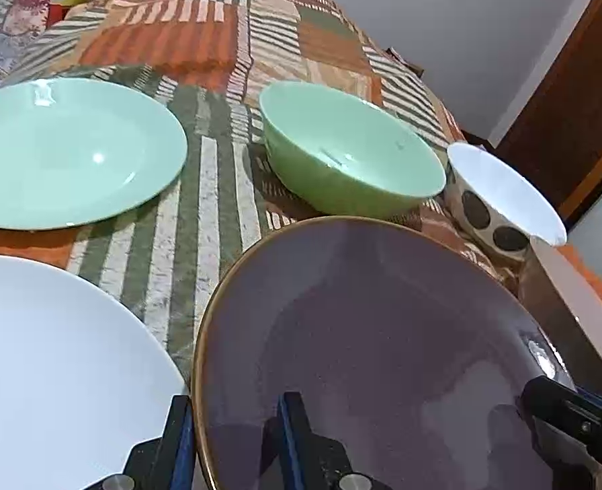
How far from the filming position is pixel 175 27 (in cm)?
45.3

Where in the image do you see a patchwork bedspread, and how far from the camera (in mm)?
(173, 244), 214 mm

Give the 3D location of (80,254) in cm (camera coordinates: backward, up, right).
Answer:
(-19.1, -0.2, -11.2)

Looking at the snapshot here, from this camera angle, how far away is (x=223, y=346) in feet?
0.416

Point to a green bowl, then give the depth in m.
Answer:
[347,157], 0.345 m

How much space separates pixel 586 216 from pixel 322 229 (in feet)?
4.926

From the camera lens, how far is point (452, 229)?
0.337 m

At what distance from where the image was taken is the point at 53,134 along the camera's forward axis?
0.254 m

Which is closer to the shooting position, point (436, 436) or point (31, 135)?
point (436, 436)

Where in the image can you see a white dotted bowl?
(502, 204)

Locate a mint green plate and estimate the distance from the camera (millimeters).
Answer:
(52, 150), 242 millimeters

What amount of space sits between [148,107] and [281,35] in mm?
345

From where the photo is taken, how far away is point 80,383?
0.471ft

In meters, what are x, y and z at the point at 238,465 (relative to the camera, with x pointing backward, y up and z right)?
(-0.102, -0.061, -0.016)

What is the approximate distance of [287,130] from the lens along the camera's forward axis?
31.0 cm

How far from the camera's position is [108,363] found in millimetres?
152

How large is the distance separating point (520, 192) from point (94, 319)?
425mm

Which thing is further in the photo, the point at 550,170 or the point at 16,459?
the point at 550,170

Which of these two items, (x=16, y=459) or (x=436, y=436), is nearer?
(x=16, y=459)

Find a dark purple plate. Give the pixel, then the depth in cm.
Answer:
(374,352), 16.3 cm

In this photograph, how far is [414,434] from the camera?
0.476ft

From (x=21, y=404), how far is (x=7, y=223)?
97 mm
